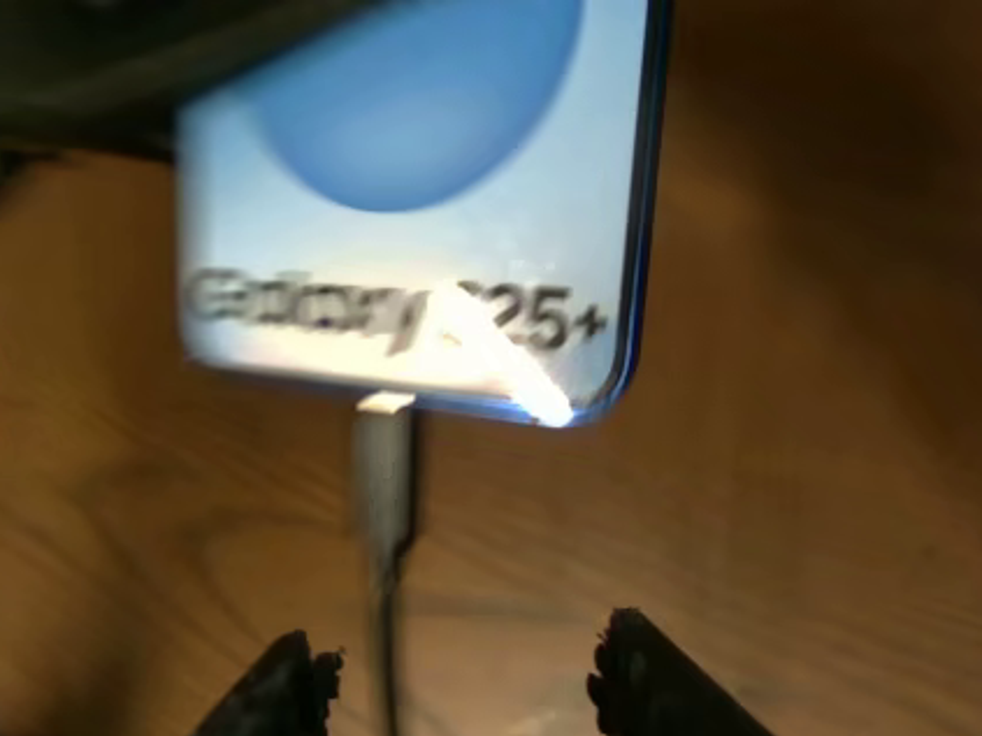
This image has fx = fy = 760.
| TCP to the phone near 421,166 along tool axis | 3.2 cm |
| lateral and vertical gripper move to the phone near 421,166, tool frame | left by 0.2 cm / up by 6.0 cm |
